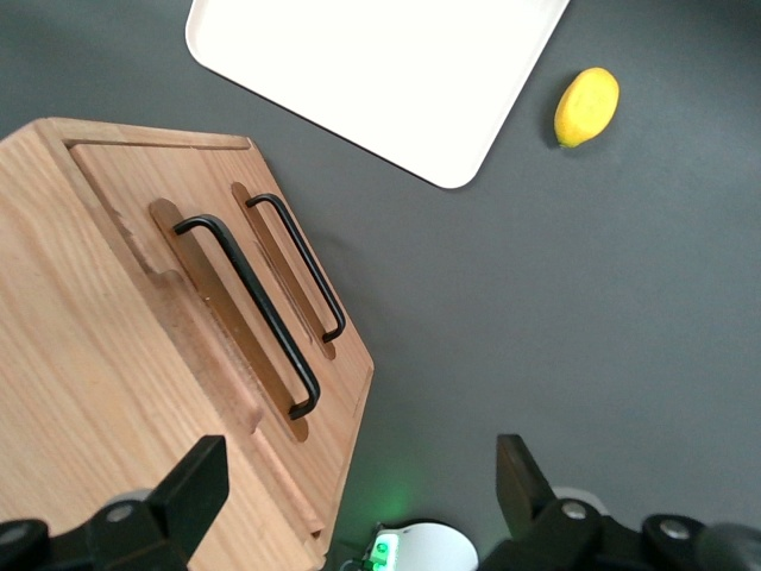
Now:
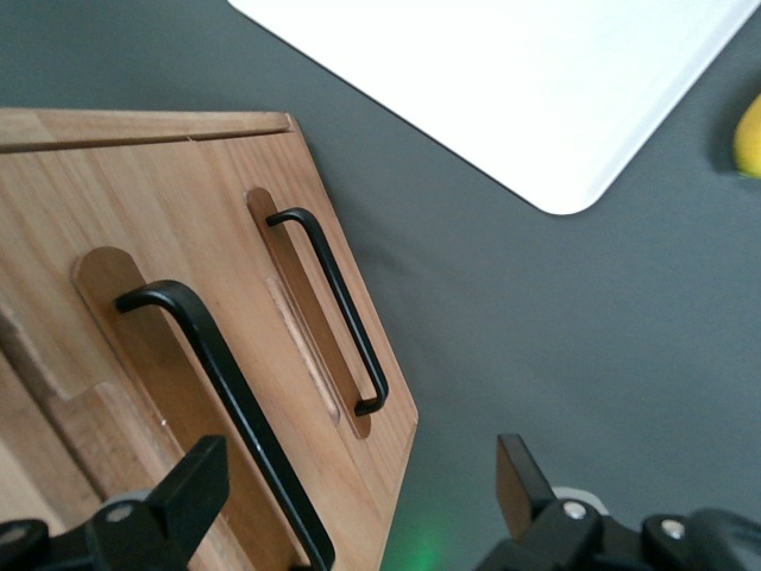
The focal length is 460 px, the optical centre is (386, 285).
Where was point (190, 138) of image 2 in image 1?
[192, 147]
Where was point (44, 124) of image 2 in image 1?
[121, 132]
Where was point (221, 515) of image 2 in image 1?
[246, 359]
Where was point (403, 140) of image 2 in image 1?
[335, 149]
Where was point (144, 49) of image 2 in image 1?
[130, 100]
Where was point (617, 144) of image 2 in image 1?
[482, 135]
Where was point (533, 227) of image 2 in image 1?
[436, 201]
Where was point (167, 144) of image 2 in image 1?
[180, 149]
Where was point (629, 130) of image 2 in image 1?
[488, 125]
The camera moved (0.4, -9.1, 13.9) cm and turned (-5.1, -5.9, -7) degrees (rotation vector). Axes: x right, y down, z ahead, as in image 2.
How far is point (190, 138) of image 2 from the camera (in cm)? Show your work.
Match in image 1: (192, 147)
Lens distortion: small
With the camera's turn undone = (192, 147) rotated by (5.1, 5.9, 7) degrees = (261, 87)
Disparity in x = 261 − 190 = 71 px
Pixels from centre = 261 − 386 = -125 px
Depth = (focal length × move right − pixels from centre × move ahead) / disparity = (460 × 0.4 − (-125) × 13.9) / 71 = (184 − (-1737.5)) / 71 = 1921.5 / 71 = 27.1 cm
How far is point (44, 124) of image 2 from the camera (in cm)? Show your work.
Match in image 1: (121, 132)
Lens distortion: small
With the camera's turn undone = (121, 132) rotated by (5.1, 5.9, 7) degrees = (195, 66)
Disparity in x = 195 − 44 = 151 px
Pixels from centre = 195 − 386 = -191 px
Depth = (focal length × move right − pixels from centre × move ahead) / disparity = (460 × 0.4 − (-191) × 13.9) / 151 = (184 − (-2654.9)) / 151 = 2838.9 / 151 = 18.8 cm
